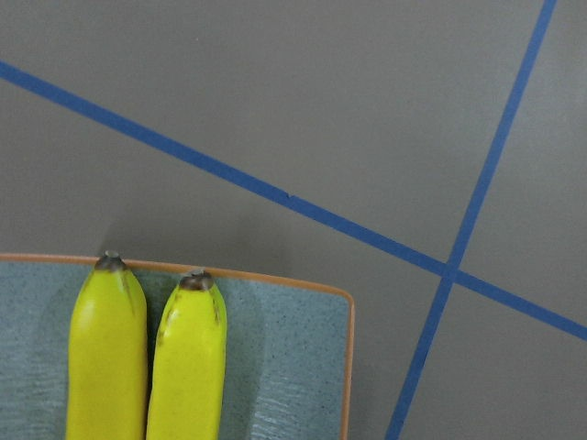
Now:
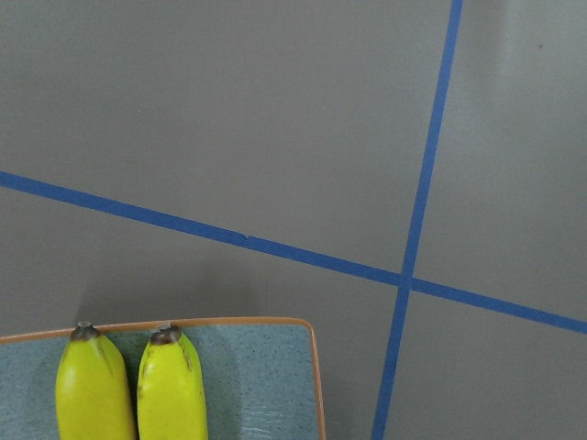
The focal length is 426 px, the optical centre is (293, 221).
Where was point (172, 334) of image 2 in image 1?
[204, 281]
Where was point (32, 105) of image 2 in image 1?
[84, 16]
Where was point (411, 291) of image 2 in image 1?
[454, 283]
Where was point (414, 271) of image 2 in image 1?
[461, 263]
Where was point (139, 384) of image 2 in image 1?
[161, 330]
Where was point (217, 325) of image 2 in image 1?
[251, 282]
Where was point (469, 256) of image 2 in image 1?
[522, 257]
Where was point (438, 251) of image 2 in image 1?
[491, 246]
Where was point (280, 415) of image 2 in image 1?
[302, 389]
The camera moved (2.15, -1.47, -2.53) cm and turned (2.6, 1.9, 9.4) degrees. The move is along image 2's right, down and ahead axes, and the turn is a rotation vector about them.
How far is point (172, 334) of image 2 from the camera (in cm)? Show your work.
Match in image 1: (204, 281)
Lens distortion: small
Without the rotation = (204, 281) rotated by (-2.6, -1.9, -9.4) degrees = (201, 316)
Shift in x = 201 - 172 = 29 px
Pixels from centre = 201 - 293 = -92 px
Depth = (focal length * move right - pixels from centre * move ahead) / shift = (426 * 2.15 - (-92) * (-2.53)) / 29 = (915.9 - 232.76) / 29 = 683.14 / 29 = 23.6 cm
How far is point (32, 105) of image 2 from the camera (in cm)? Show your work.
Match in image 1: (84, 16)
Lens distortion: small
Without the rotation = (84, 16) rotated by (-2.6, -1.9, -9.4) degrees = (41, 73)
Shift in y = 73 - 105 = -32 px
Pixels from centre = 73 - 221 = -148 px
Depth = (focal length * move down - pixels from centre * move ahead) / shift = (426 * (-1.47) - (-148) * (-2.53)) / (-32) = (-626.22 - 374.44) / (-32) = -1000.66 / (-32) = 31.3 cm
